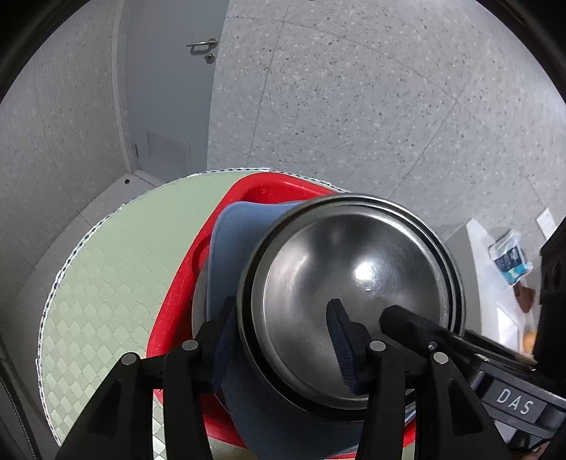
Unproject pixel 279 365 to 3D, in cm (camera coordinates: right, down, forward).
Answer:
(-0.1, 6.1, 9.8)

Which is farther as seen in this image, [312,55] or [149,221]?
[312,55]

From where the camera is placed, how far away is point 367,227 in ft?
0.48

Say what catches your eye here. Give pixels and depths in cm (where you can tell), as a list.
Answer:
- grey door (201,44)
- round green table (123,265): 20.0 cm
- blue plate (240,226)
- blue packet (509,255)
- red tray (269,188)

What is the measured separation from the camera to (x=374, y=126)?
56.8 cm

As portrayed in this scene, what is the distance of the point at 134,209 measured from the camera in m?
0.24

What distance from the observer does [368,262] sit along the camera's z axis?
149 millimetres

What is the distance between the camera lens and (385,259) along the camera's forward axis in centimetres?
14.9

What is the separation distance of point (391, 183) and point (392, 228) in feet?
2.11

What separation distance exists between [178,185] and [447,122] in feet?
2.28

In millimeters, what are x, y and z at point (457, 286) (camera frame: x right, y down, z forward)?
(128, 32, 121)

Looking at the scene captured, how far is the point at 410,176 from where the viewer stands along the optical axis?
622mm

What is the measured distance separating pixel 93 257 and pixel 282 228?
0.23 m

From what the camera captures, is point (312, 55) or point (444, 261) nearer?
point (444, 261)

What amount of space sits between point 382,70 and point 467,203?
0.52 m

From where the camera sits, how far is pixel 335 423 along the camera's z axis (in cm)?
7.6

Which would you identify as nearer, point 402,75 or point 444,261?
point 444,261

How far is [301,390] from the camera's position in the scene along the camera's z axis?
0.09 meters
